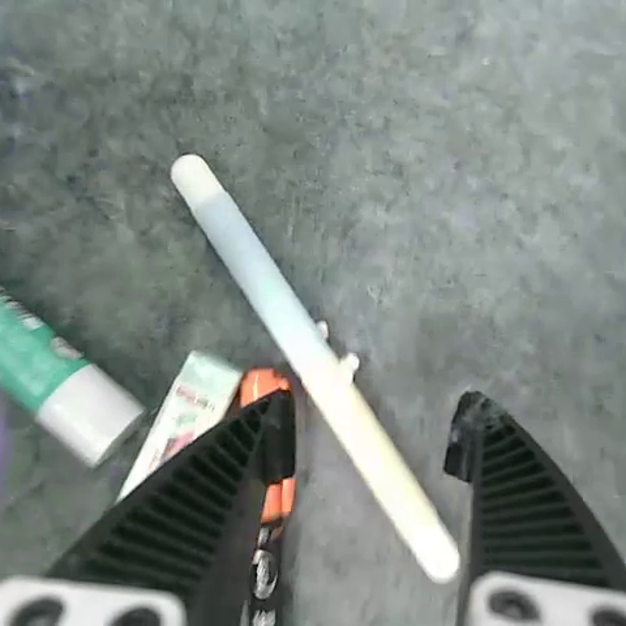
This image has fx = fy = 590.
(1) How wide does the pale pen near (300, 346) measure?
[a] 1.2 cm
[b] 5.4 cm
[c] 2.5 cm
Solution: a
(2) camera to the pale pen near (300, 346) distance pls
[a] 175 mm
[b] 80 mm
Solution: a
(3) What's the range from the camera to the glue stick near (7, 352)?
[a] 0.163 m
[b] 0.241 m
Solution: a
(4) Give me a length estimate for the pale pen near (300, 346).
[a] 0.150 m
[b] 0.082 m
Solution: a
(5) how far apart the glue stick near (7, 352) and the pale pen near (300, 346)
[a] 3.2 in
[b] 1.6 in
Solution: a
